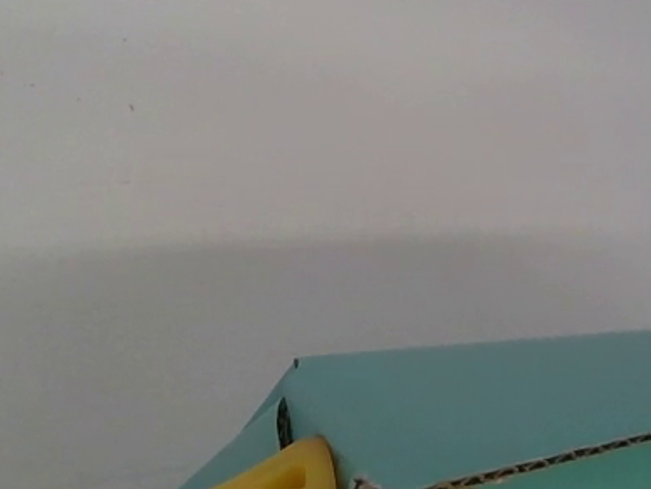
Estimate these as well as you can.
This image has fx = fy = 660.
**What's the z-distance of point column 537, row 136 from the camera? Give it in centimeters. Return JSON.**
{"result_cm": 29.3}

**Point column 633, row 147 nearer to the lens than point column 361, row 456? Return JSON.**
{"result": false}

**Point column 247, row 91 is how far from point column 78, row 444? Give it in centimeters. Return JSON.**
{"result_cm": 13.5}

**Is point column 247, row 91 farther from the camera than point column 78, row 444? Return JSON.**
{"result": true}

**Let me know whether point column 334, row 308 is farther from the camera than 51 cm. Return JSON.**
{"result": false}

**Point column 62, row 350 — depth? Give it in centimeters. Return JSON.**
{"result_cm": 17.8}

